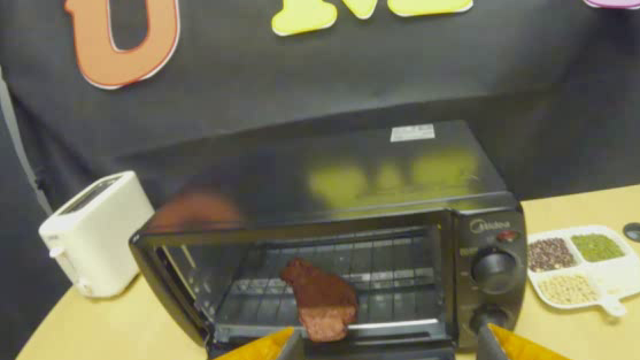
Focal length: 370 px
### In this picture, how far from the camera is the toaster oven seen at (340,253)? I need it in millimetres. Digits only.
470

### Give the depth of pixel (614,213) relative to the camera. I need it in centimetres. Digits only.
44.8

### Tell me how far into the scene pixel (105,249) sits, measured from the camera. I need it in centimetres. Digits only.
52.4

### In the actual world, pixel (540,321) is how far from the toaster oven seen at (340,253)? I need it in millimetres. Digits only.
264

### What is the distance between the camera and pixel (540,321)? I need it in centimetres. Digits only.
32.2

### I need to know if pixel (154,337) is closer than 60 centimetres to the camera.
yep

